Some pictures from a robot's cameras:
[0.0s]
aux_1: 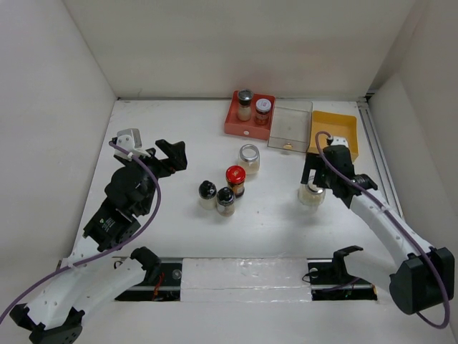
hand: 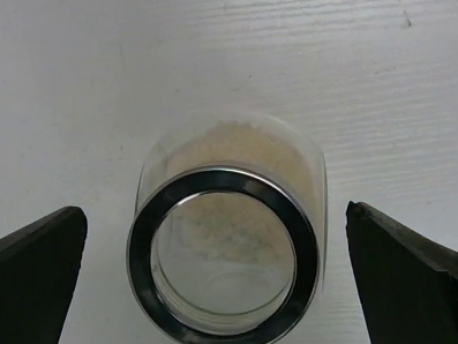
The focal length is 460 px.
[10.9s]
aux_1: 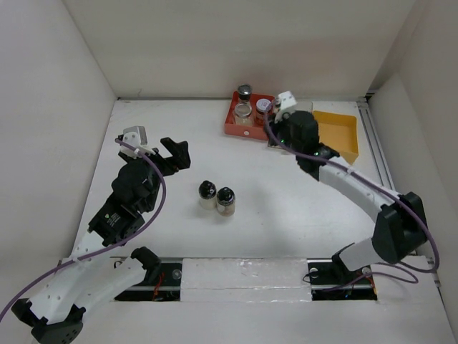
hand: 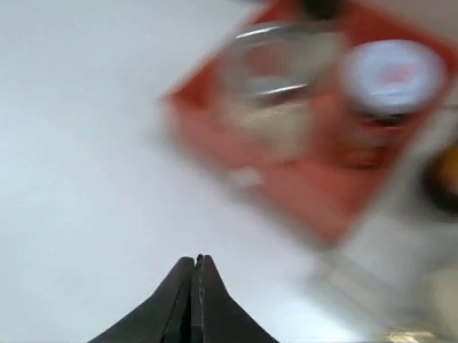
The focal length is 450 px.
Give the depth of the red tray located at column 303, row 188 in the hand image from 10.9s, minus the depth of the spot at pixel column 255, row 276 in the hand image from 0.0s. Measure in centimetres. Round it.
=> 6 cm
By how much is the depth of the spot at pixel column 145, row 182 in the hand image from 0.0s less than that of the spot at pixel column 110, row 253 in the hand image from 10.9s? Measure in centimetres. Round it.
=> 11 cm
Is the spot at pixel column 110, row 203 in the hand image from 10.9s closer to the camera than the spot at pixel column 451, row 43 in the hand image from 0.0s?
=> No
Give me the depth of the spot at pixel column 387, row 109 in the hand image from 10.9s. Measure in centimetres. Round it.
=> 33 cm
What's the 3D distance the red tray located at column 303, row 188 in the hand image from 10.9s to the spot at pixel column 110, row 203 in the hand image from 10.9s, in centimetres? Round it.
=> 18 cm
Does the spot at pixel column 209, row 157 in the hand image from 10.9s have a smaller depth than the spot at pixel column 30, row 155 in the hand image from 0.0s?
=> No
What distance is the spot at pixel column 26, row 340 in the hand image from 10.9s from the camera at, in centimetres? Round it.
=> 35 cm
